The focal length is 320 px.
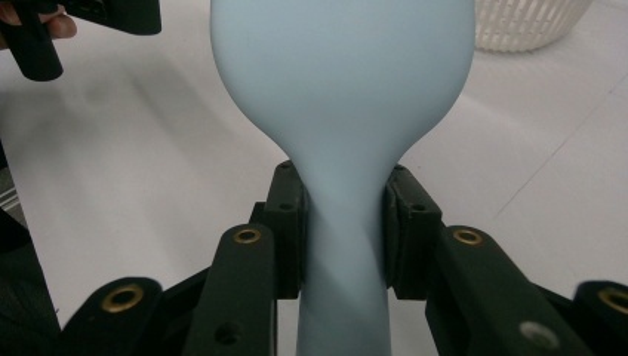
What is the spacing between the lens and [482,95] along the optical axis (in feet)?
0.740

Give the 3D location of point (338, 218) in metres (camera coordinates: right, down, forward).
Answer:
(0.007, 0.011, 0.088)

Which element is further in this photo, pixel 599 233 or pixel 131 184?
pixel 131 184

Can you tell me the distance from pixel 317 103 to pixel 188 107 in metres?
0.205

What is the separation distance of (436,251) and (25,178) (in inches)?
11.09

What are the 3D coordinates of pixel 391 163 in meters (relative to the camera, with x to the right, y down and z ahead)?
(0.022, -0.004, 0.089)

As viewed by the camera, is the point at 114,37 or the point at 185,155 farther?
the point at 114,37

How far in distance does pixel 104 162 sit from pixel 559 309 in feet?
0.858

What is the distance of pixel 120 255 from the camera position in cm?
18.7

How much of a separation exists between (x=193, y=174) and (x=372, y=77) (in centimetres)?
17.1

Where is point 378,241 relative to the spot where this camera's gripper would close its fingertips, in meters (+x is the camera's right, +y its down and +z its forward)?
(0.009, 0.011, -0.024)

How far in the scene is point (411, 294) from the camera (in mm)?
81

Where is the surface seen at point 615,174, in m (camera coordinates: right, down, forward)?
(0.170, -0.002, 0.181)

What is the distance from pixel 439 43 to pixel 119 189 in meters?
0.216

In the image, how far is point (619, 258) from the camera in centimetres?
15.5

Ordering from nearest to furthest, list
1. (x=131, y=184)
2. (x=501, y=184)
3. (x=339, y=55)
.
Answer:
(x=339, y=55) < (x=501, y=184) < (x=131, y=184)

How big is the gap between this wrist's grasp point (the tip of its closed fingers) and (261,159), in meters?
0.113

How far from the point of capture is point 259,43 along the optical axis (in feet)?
0.230

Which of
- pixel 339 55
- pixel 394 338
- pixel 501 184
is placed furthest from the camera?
pixel 501 184

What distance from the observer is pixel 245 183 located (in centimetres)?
20.6

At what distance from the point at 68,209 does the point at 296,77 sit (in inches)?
8.33

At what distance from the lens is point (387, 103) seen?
0.077m

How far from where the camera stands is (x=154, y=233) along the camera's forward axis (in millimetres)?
192

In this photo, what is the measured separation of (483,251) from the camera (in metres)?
0.067

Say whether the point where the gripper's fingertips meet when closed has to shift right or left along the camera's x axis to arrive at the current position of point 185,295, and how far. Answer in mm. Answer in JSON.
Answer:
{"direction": "left", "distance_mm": 35}

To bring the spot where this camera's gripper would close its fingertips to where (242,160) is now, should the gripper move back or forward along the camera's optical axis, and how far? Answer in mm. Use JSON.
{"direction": "forward", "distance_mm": 104}

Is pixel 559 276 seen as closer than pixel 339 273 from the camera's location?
No
